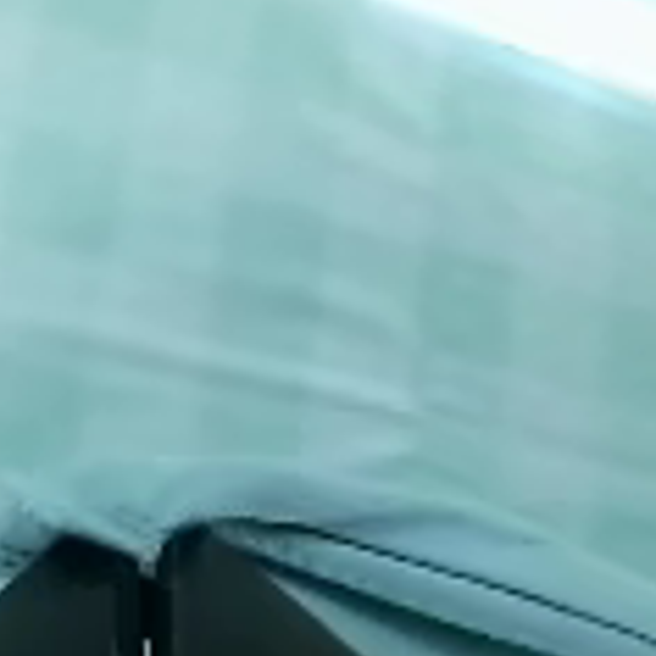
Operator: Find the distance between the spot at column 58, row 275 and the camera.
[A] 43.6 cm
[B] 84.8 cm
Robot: A
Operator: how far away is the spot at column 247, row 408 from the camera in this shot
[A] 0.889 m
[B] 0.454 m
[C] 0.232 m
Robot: B
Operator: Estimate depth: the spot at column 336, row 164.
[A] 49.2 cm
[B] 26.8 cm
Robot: A
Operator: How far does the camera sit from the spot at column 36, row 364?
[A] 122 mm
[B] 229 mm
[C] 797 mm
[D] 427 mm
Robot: D
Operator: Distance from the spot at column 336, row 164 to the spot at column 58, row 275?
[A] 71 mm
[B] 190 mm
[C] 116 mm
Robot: C
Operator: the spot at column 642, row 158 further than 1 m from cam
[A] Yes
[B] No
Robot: B
